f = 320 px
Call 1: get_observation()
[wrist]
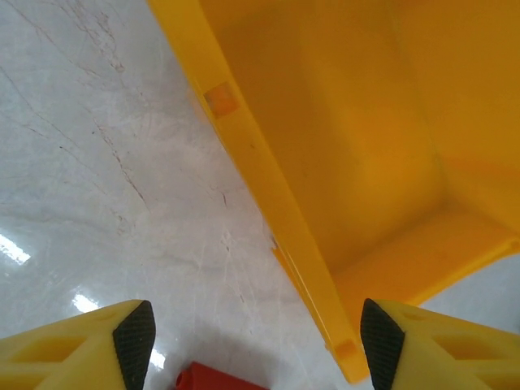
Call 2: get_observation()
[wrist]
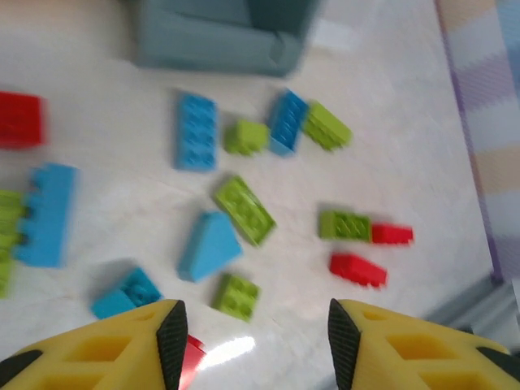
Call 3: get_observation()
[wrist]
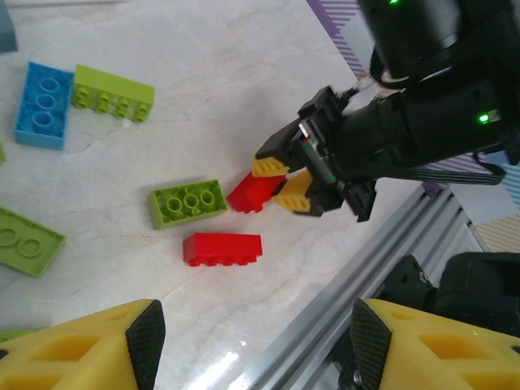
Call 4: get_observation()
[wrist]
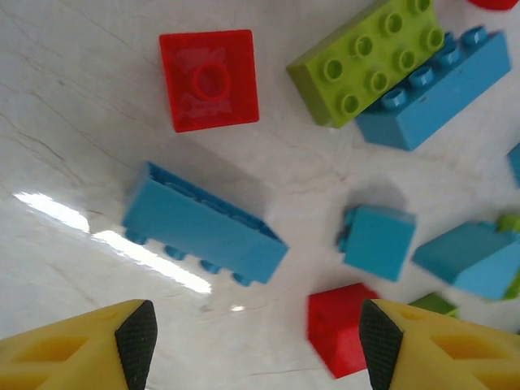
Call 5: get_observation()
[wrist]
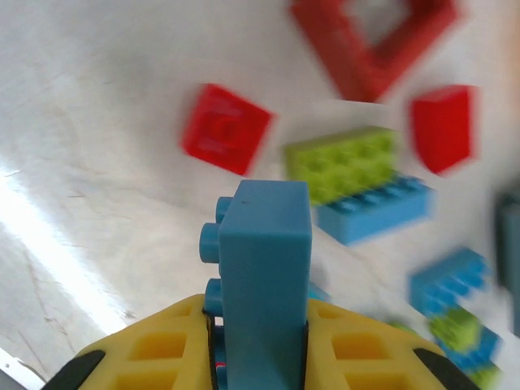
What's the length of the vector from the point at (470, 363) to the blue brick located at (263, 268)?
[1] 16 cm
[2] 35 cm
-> 2
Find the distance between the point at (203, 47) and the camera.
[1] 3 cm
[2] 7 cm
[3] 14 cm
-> 3
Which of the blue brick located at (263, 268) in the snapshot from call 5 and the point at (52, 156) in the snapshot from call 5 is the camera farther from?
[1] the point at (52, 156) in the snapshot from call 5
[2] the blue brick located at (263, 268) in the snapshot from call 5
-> 1
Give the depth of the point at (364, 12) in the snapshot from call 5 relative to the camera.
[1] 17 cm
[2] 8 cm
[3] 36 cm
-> 1
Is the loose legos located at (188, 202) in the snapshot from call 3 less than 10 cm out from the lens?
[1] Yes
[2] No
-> 2
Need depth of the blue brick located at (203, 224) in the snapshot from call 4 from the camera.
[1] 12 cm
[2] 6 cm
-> 1
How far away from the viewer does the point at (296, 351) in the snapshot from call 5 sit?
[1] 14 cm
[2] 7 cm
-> 2
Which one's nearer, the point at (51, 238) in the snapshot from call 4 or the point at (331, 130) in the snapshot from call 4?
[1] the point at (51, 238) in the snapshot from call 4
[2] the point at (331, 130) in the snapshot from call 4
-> 1
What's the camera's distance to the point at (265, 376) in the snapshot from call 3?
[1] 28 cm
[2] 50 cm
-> 1
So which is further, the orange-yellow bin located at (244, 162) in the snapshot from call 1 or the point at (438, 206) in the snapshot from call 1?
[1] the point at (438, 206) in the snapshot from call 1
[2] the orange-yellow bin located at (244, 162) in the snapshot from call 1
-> 1
